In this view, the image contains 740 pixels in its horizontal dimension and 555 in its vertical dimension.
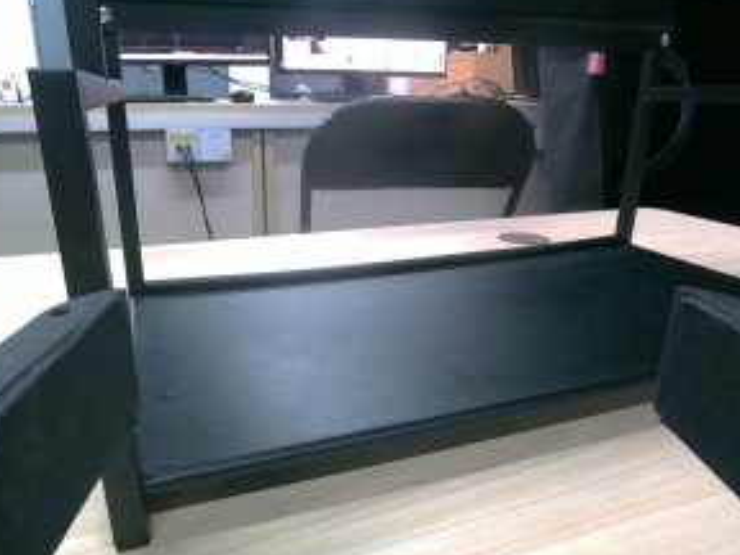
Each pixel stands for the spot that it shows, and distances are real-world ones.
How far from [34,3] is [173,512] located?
3.322m

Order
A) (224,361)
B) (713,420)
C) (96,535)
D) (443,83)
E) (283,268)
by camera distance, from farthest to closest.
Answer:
1. (443,83)
2. (283,268)
3. (224,361)
4. (96,535)
5. (713,420)

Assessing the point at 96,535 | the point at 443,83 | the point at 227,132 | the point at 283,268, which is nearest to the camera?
the point at 96,535

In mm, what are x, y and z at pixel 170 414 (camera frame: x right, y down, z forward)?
(-88, 61, 243)

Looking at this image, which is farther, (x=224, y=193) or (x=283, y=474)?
(x=224, y=193)

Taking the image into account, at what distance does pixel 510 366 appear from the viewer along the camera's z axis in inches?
11.66

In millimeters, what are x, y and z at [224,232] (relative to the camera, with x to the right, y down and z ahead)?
(-425, -132, 1616)

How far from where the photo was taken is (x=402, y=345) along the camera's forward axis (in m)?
0.315

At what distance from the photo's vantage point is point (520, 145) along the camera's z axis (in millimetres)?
1188

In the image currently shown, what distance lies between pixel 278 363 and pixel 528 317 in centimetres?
16.3

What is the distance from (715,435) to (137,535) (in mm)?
189

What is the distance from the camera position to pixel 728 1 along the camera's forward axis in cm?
134.0

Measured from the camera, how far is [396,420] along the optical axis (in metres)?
0.242

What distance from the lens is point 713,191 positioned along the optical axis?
144.2 cm

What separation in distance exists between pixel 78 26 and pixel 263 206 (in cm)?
143.6

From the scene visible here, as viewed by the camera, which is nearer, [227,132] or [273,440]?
[273,440]

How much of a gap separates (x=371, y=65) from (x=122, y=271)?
1614 millimetres

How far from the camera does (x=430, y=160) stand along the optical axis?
115.2cm

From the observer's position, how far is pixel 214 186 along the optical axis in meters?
1.566

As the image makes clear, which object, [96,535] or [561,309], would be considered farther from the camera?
[561,309]

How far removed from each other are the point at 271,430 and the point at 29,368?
0.174 meters

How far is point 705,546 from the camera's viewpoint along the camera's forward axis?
20.8cm

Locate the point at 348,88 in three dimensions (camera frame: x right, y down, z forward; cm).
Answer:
(-8.0, -67.9, 200.2)
